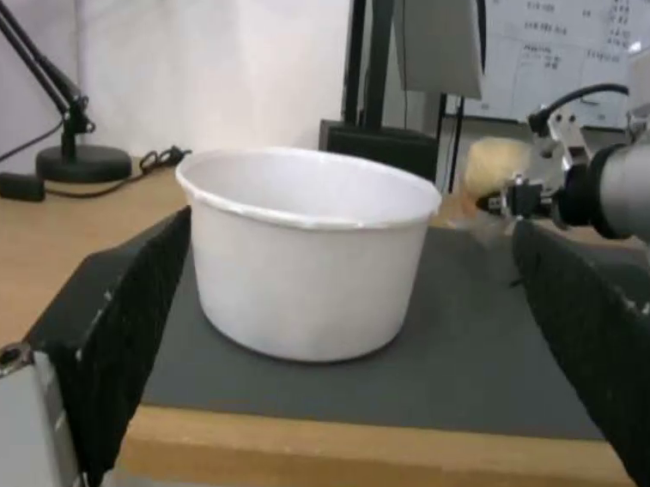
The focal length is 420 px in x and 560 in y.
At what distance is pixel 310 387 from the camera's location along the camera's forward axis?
29.2 cm

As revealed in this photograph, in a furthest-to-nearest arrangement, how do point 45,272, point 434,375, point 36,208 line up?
point 36,208 > point 45,272 > point 434,375

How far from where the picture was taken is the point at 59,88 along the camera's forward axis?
25.40 inches

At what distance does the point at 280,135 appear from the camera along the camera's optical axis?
2.786ft

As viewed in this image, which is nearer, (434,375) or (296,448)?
(296,448)

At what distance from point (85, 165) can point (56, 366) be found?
65.9 cm

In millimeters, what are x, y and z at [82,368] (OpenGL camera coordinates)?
(-46, -18, -78)

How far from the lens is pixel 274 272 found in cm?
27.9

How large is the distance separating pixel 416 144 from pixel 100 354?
0.68 meters

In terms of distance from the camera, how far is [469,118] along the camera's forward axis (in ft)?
9.30

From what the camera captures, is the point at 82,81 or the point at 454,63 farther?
the point at 454,63

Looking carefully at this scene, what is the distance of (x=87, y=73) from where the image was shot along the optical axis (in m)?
0.81

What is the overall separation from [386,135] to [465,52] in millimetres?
1254

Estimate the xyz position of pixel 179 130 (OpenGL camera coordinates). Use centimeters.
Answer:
(-29.4, 17.3, -83.6)

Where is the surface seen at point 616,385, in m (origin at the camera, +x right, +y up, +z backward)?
(0.062, -0.023, -0.089)

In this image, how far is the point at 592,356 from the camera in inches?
3.74

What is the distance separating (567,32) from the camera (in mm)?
2710

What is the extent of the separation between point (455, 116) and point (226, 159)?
2.62m

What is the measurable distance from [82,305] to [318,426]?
20.1 cm

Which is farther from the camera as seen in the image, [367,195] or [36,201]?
[36,201]

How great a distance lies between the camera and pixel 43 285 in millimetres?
370

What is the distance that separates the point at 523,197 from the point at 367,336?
0.806 feet

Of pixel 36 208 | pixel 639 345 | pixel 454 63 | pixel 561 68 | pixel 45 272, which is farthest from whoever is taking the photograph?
pixel 561 68
